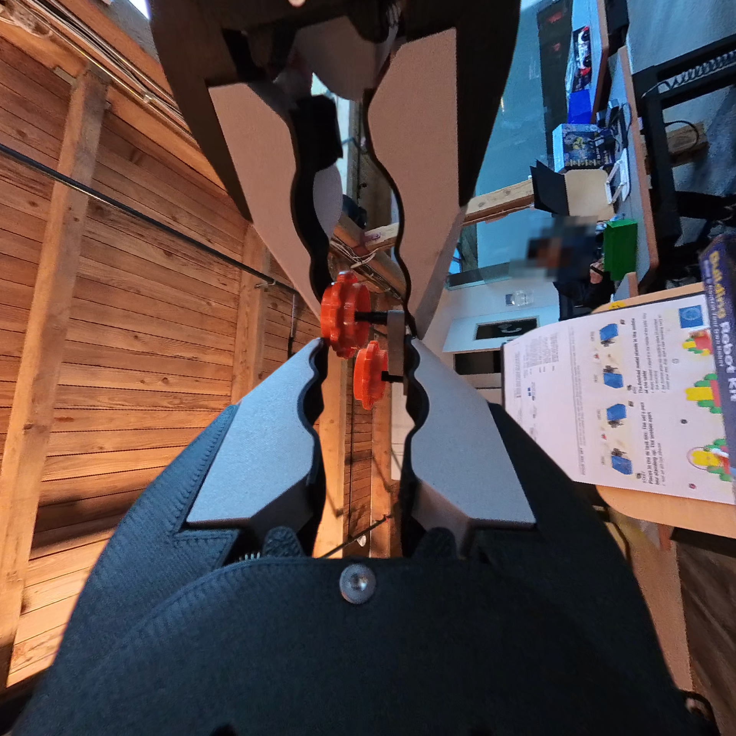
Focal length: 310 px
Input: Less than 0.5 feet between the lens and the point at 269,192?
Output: yes
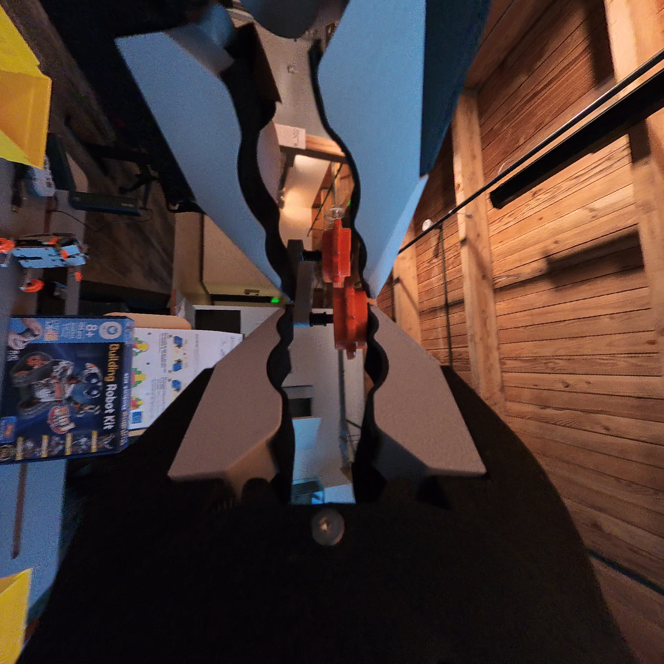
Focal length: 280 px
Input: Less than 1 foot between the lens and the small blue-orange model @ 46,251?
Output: no
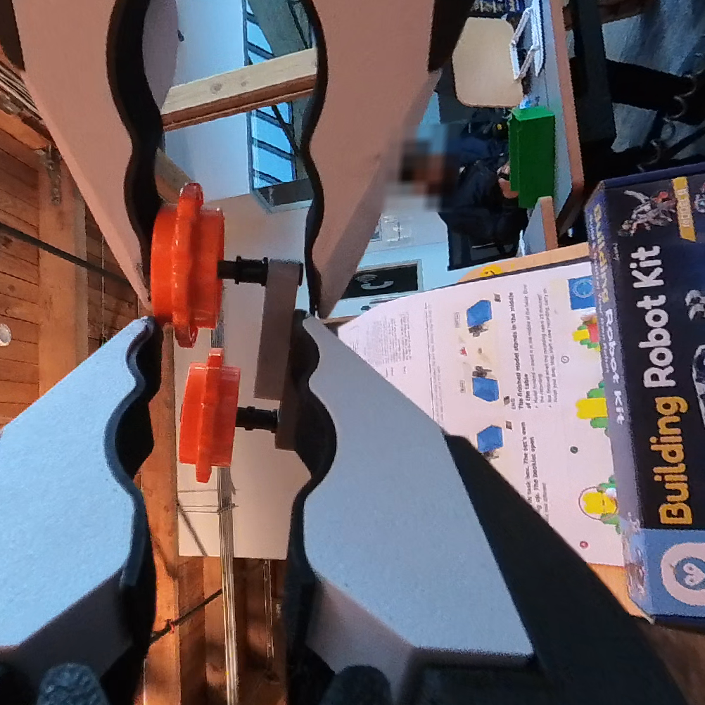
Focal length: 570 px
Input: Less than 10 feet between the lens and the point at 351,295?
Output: no
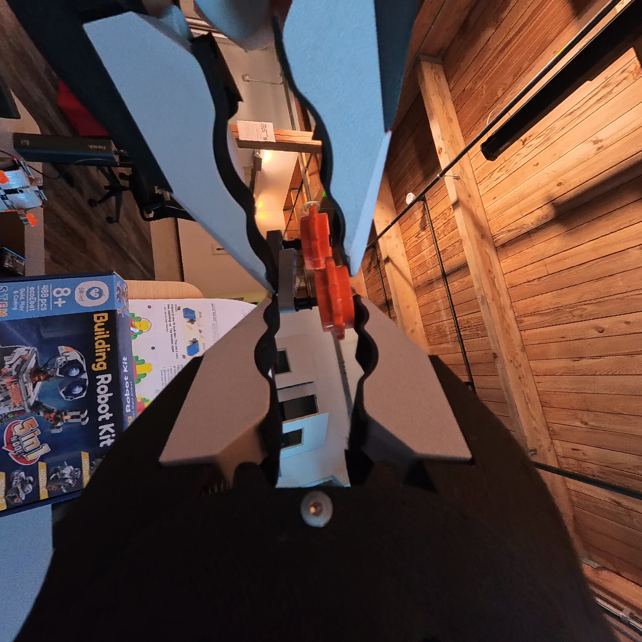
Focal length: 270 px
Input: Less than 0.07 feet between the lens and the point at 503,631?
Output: no
